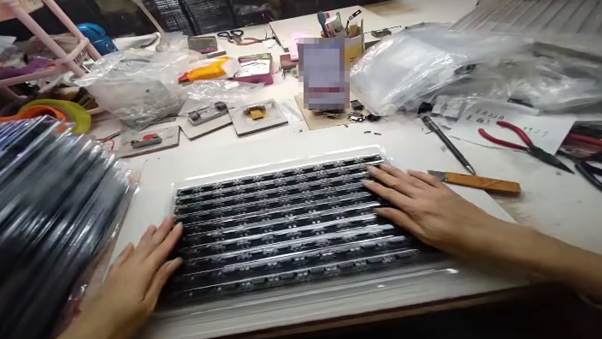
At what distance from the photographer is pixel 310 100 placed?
47.1cm

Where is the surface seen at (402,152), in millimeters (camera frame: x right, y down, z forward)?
(157, -41, 436)

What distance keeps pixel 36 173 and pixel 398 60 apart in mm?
605

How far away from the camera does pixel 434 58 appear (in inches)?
17.24

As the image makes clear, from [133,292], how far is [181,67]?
1.864ft

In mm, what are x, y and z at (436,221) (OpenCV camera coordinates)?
(132, 64, 295)

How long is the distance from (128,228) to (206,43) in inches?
33.36

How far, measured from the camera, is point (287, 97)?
57.2 centimetres

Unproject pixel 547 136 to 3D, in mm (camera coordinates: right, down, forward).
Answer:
(365, -72, 423)

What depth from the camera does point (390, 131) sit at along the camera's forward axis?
1.546ft

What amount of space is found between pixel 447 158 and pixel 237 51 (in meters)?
0.77

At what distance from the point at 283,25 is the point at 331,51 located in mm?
579

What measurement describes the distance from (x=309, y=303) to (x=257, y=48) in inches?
35.38

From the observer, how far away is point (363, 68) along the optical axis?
1.806 ft

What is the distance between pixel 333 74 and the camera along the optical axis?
0.46 meters

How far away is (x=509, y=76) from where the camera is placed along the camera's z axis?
48.5cm

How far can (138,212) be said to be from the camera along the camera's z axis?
0.41m

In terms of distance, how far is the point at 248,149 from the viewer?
480 mm
